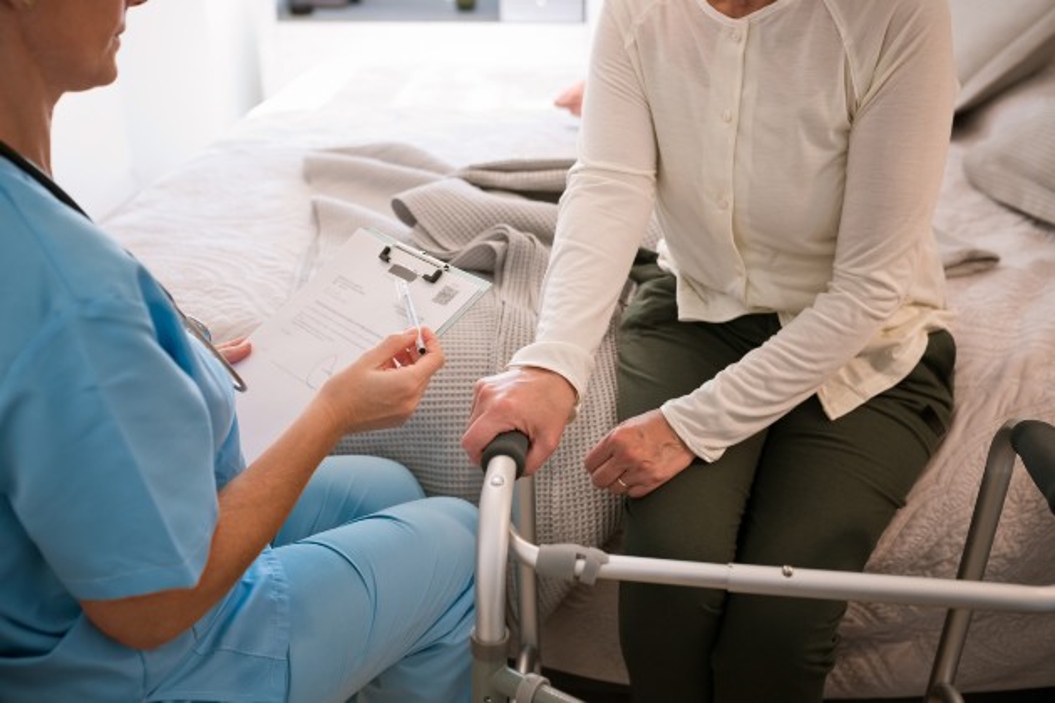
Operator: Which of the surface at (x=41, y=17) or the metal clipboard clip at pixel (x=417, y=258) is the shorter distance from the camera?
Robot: surface at (x=41, y=17)
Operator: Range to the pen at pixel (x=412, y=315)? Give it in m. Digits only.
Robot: 2.34
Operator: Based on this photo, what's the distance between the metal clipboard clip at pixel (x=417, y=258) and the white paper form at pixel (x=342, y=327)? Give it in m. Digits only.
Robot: 0.16
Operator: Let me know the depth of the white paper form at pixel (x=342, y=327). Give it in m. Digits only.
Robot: 2.40
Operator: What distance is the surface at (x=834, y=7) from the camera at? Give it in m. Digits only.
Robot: 2.21
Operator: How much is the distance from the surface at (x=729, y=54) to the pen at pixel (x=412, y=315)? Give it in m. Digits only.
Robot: 0.61
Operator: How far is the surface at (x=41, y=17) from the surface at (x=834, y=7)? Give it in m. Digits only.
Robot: 1.09
